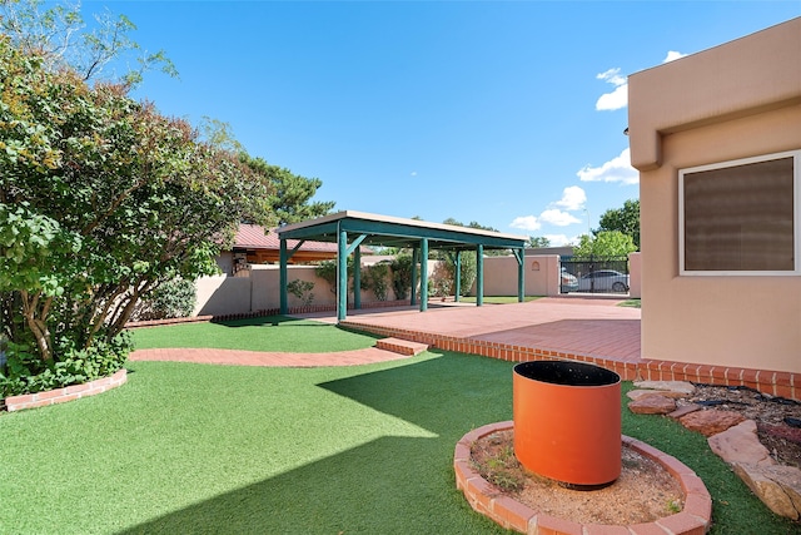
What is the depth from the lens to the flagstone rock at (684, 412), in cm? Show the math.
Edges: (669, 417), (697, 404)
True size across the line of sight ≈ 31.2 cm
Size in pixels = √((697 - 669)² + (417 - 404)²) = 31 px
Focal length ≈ 370 px
Depth = focal length × true size / size in pixels = 370 × 31.2 / 31 = 372.4 cm
